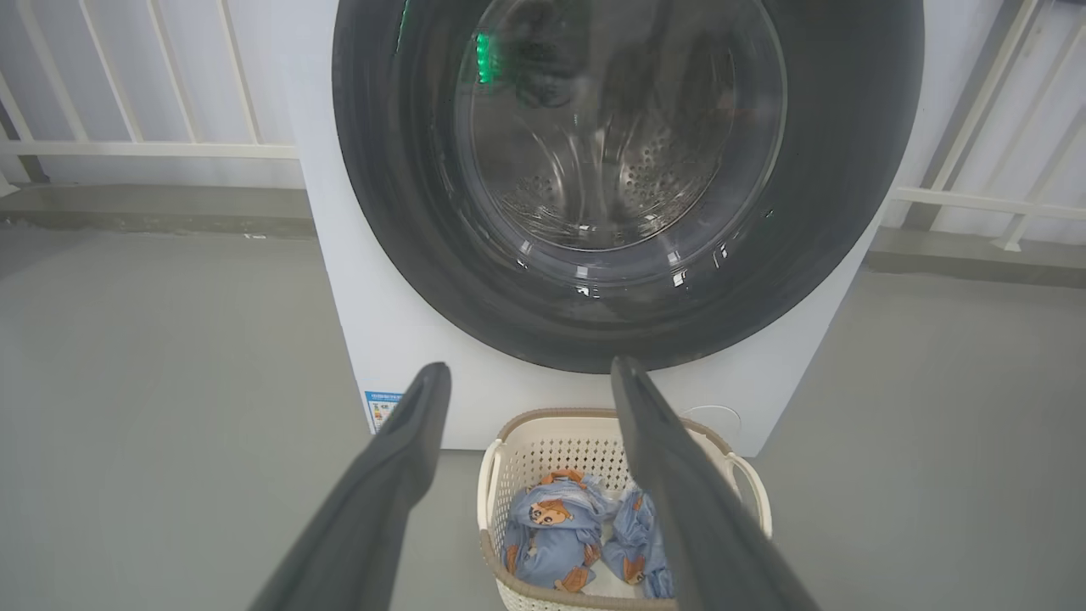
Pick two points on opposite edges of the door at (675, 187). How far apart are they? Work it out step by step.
True span ≈ 48.0 cm
Edge pixels: (352, 187), (887, 187)
Apparent span = 887 - 352 = 535 px
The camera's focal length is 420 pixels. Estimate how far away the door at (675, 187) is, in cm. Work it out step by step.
Depth = focal length × true span / apparent span = 420 × 48.0 / 535 = 37.7 cm
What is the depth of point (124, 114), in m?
1.07
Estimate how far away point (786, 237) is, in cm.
40.3
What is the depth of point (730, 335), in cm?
45.2
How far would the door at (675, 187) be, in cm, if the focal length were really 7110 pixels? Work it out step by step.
Depth = focal length × true span / apparent span = 7110 × 48.0 / 535 = 637.9 cm
